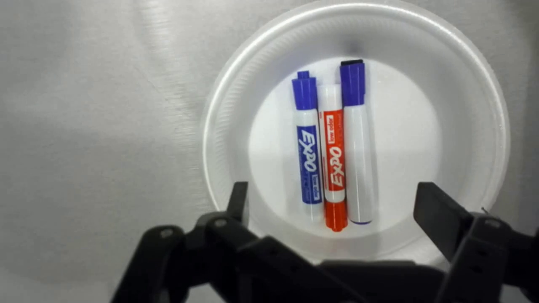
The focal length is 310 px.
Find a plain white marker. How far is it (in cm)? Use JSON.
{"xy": [358, 160], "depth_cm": 24.2}
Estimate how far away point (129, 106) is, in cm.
26.2
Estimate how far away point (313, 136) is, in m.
0.237
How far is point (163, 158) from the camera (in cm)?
27.2
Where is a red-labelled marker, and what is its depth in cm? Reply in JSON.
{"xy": [334, 147], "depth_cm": 23.7}
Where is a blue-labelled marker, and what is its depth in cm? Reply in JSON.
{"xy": [310, 160], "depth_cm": 24.2}
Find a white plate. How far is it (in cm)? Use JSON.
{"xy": [404, 147], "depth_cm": 24.8}
